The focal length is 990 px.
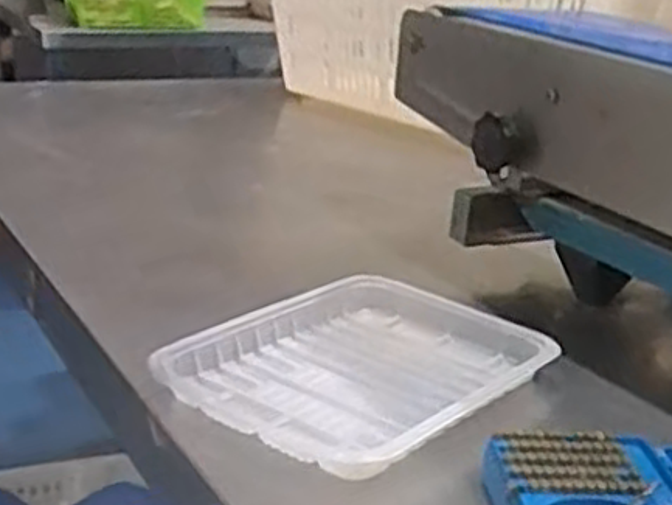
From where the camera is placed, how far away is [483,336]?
542mm

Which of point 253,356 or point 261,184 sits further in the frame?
point 261,184

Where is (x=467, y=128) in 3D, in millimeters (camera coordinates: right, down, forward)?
(90, -82, 690)

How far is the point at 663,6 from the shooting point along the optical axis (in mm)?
912

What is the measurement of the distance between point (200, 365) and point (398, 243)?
0.30m

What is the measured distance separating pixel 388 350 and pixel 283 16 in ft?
2.46

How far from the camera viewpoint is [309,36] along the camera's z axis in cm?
120.9

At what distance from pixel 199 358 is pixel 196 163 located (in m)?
0.45

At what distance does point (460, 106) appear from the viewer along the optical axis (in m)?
0.69

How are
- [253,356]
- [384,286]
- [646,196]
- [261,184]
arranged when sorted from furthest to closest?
[261,184] > [646,196] > [384,286] > [253,356]

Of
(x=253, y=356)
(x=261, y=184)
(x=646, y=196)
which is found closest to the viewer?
(x=253, y=356)

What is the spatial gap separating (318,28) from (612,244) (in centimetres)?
68.6

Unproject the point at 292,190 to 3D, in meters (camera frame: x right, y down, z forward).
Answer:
(-0.037, -0.050, 0.857)

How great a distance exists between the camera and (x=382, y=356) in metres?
0.53

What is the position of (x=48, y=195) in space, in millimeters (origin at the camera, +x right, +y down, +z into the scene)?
(-235, -44, 828)

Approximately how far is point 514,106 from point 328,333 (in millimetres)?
221

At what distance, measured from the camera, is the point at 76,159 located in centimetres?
88.4

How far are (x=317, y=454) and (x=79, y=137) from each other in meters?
0.59

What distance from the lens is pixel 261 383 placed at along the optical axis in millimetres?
484

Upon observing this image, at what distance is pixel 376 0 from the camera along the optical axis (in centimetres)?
114.8

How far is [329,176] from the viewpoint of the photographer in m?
0.90

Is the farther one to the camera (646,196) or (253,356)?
(646,196)
